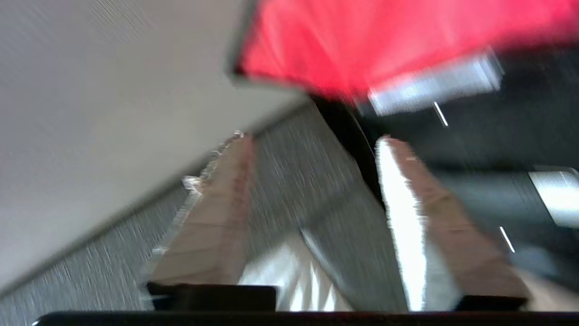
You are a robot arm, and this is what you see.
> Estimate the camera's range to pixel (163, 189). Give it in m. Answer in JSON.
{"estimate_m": 0.697}
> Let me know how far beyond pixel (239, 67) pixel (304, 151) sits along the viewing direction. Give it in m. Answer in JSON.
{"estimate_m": 0.390}
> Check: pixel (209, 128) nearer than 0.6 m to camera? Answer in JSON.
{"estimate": true}
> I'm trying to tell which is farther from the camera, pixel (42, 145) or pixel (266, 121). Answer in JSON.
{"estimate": "pixel (266, 121)"}
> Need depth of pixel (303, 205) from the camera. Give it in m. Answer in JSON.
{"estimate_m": 0.711}
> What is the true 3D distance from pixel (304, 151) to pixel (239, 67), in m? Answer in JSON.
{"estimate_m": 0.407}
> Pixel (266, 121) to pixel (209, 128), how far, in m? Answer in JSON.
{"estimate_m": 0.249}
